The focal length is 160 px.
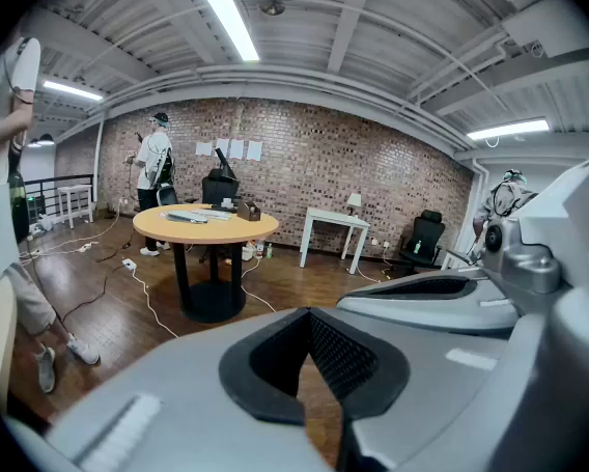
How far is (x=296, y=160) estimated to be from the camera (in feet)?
7.444

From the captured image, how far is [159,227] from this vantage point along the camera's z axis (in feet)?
2.146

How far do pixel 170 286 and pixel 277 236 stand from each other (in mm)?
1688

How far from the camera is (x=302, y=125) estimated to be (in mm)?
2107

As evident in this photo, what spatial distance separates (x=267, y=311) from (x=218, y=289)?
20.44 inches

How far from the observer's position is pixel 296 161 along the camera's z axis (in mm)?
2274

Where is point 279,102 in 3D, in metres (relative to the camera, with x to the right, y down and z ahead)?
(-0.268, -2.097, 2.009)

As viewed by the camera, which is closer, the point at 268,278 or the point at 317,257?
the point at 268,278

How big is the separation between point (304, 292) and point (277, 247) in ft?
3.869

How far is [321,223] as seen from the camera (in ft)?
8.289

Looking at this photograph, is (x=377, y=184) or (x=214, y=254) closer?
(x=214, y=254)

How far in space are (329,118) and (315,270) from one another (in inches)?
91.53

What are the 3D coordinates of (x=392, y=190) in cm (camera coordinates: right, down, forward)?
(167.4, -78.6, 233.9)

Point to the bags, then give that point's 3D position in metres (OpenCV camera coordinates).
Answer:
(195, 216), at (-0.583, -0.113, 0.844)

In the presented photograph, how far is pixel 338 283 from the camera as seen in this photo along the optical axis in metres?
1.882

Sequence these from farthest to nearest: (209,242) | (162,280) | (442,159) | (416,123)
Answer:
(442,159) → (416,123) → (162,280) → (209,242)

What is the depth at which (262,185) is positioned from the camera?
94.10 inches

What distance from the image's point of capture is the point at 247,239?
2.537 feet
